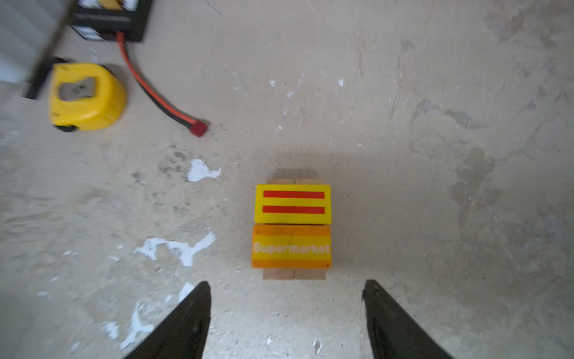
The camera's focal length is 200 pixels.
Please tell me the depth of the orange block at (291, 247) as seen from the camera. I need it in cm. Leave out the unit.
14.6
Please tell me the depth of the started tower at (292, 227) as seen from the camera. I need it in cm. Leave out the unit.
15.0
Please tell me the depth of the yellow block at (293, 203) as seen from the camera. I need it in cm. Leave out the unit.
15.3
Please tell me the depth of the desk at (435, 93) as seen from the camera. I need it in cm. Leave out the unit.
20.7
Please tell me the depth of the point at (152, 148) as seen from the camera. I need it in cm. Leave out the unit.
19.5
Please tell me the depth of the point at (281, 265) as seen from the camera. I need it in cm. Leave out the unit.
14.4
